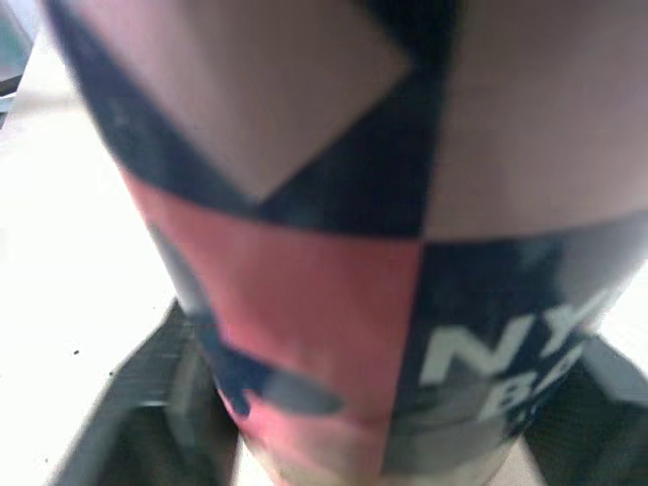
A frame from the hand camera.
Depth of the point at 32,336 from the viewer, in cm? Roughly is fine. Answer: 12 cm
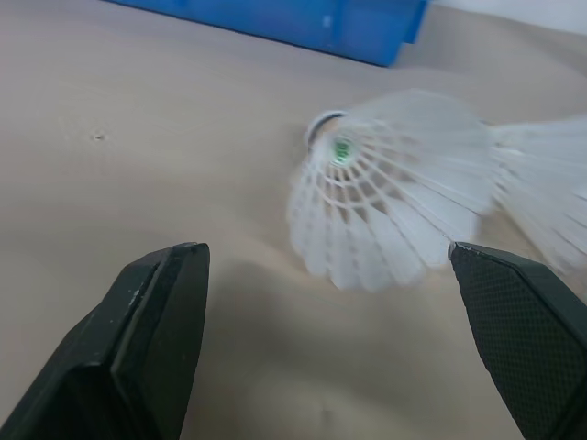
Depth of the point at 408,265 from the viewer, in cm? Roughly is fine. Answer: 11 cm
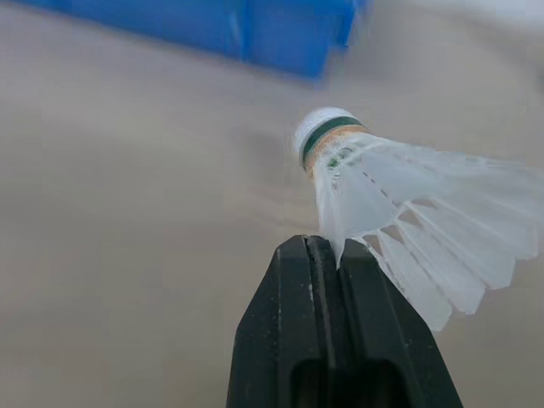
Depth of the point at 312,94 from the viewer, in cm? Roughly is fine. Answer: 23 cm
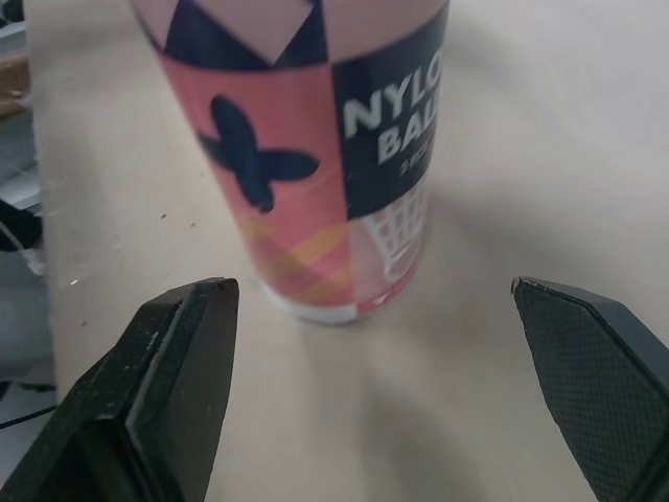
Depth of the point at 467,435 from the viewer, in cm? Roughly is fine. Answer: 11 cm
